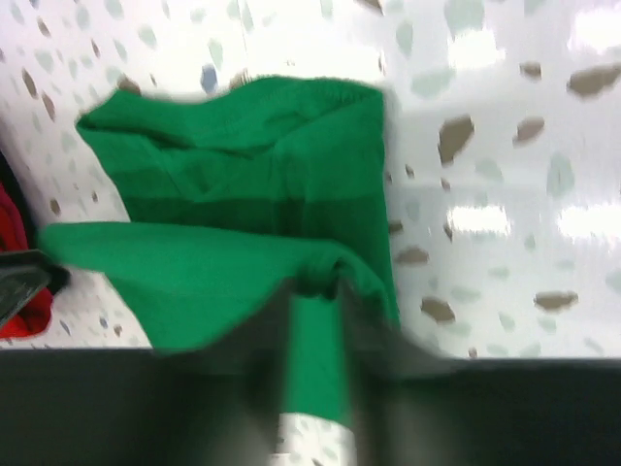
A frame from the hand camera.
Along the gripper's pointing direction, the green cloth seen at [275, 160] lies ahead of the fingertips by 0.092 m.
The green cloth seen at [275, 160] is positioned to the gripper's left.
